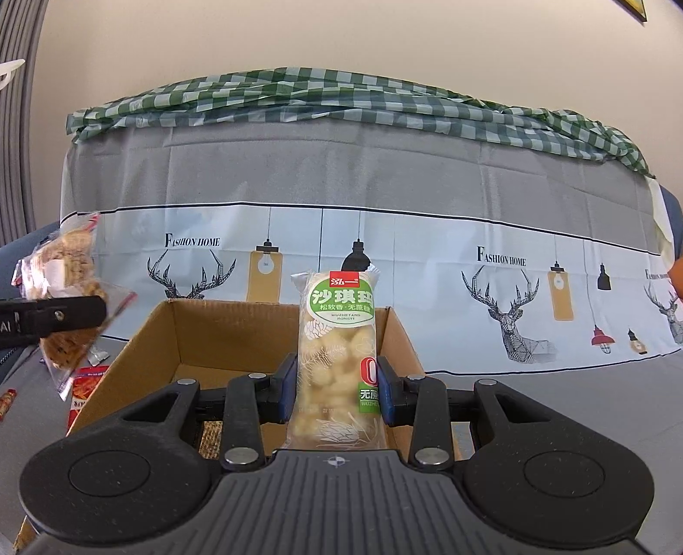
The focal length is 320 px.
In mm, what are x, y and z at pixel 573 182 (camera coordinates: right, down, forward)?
(574, -237, 627)

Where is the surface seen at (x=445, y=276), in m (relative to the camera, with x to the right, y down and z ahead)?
(0.196, -0.003, 0.590)

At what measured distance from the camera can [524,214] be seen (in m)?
0.612

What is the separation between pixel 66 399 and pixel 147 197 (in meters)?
0.418

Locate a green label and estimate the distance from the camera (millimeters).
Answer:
[342, 300], 157 millimeters

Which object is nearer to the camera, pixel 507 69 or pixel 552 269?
pixel 552 269

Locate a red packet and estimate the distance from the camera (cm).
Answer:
(84, 387), 33.3 cm

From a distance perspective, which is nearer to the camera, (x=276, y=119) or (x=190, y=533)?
(x=190, y=533)

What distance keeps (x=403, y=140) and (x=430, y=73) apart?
27.8 cm

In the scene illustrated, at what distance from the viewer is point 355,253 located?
596 millimetres

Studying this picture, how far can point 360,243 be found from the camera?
59.6 cm

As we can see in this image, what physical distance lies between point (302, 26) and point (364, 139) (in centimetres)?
38.6

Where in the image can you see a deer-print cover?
[340,238]

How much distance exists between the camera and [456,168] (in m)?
0.603

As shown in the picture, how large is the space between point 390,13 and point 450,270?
66.2 cm

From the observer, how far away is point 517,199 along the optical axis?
0.612 m

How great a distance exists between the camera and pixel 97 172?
0.533 m

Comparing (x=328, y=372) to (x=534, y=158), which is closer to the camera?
(x=328, y=372)

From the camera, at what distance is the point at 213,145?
56.2 centimetres

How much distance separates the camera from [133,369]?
268mm
